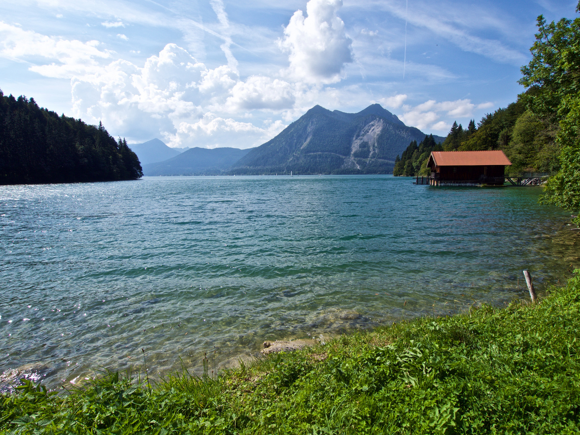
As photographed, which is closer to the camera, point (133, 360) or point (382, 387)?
point (382, 387)

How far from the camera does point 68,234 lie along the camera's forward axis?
2228 centimetres

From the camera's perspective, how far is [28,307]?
10.1 meters

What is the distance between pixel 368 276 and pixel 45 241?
2304 centimetres

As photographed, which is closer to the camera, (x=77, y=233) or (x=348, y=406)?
(x=348, y=406)

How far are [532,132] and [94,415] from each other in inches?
3190

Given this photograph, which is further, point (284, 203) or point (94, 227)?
point (284, 203)

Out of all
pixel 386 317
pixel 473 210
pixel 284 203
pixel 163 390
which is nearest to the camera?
pixel 163 390

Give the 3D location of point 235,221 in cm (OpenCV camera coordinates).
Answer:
(-560, 40, 2781)

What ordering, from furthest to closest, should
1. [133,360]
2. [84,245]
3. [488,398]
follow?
[84,245]
[133,360]
[488,398]

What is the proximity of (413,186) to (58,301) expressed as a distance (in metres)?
83.0

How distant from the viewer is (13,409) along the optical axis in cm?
391

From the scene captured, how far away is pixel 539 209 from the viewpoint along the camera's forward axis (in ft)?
97.7

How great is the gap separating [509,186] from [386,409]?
77.2m

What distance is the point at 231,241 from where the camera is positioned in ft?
64.5

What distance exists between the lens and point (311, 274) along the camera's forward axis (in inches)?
522

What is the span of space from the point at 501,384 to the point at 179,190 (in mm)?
81739

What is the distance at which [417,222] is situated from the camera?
25.6m

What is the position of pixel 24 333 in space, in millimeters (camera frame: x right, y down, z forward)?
(-8367, 3666, 8484)

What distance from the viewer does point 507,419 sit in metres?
3.45

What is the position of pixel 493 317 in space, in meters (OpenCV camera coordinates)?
(4.89, 2.42, 6.46)

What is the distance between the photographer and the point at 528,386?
377 cm

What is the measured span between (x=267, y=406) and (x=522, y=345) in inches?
185
